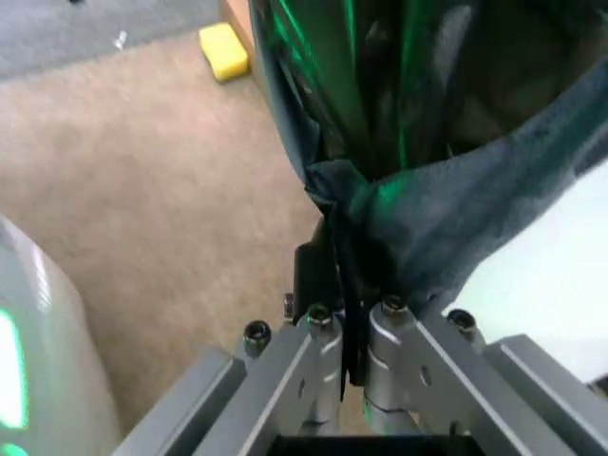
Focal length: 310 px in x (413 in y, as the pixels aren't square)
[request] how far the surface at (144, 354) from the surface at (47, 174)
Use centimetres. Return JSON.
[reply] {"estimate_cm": 30.2}
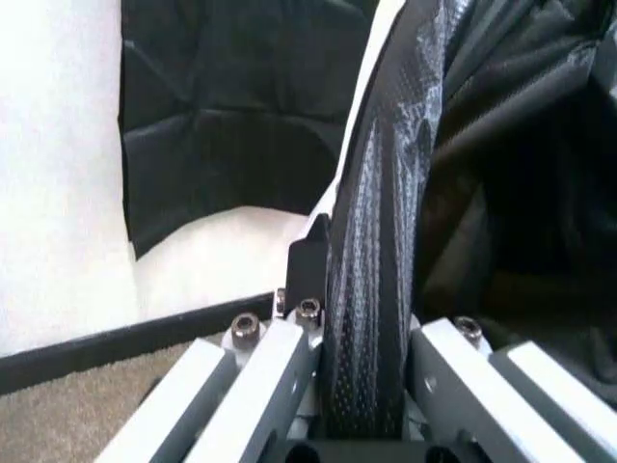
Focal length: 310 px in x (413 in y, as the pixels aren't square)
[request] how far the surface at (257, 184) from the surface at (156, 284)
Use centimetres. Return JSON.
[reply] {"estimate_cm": 19.6}
